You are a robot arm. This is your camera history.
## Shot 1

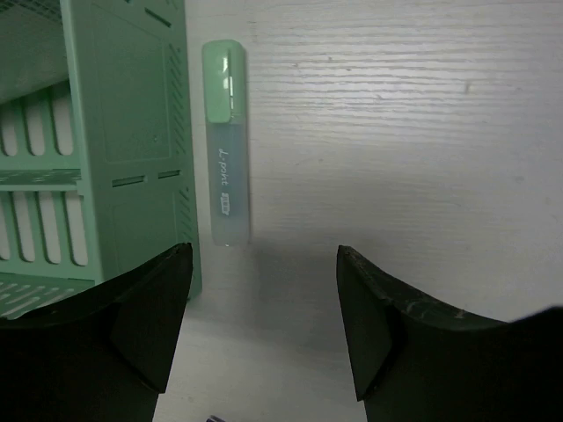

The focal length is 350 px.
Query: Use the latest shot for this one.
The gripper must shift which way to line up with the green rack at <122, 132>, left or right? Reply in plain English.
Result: That's left.
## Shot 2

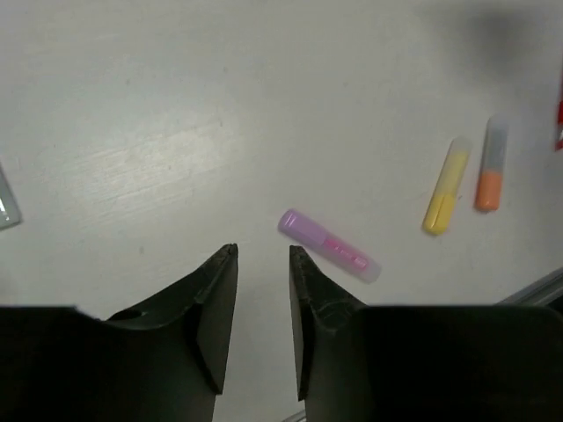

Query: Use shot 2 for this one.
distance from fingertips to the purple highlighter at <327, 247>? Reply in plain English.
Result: That's about 19.6 centimetres.
